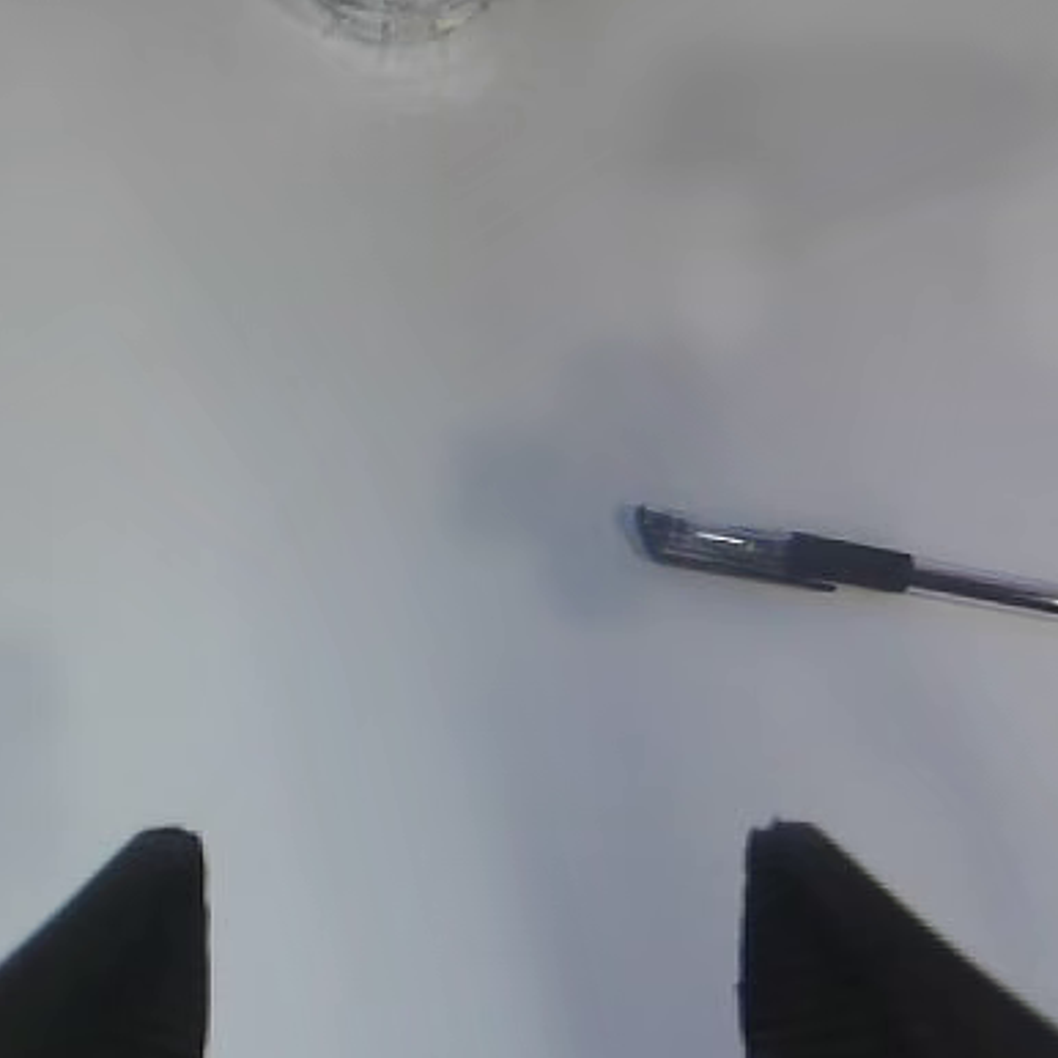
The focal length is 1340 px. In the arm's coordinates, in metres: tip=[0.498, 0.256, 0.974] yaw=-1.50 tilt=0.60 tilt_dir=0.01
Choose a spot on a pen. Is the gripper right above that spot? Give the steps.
Pen: at (719, 549)
Spot straight below the gripper: (422, 895)
Error right in the image: about 0.071 m
Error up in the image: about 0.083 m
Image right, in the arm's axes = (cos(yaw), sin(yaw)) = (cos(-1.50), sin(-1.50)) = (0.071, -0.997)
Image up, in the arm's axes = (-sin(yaw), cos(yaw)) = (0.997, 0.071)
Move = error right * image right + error up * image up = 0.071 * (0.071, -0.997) + 0.083 * (0.997, 0.071) = (0.088, -0.065) m
Goal = tip + move = (0.498, 0.256) + (0.088, -0.065) = (0.586, 0.191) m
Length of the move = sqrt(0.088^2 + (-0.065)^2) = 0.109 m
Lined up (within 0.02 m)? 0.109 >= 0.02, so no
